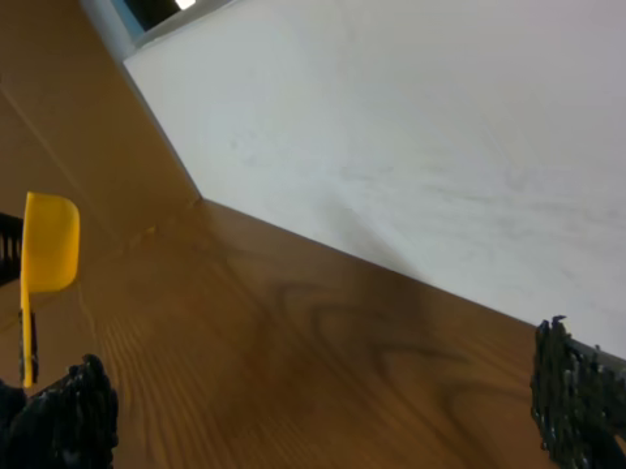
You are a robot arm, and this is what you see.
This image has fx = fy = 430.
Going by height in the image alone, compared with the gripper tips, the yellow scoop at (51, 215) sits higher.
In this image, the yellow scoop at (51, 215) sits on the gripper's left.
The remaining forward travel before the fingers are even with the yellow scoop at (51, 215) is 7 inches.
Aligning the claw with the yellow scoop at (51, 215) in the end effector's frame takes 6 inches to the left and 1 inch down.
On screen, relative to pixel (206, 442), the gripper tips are higher.
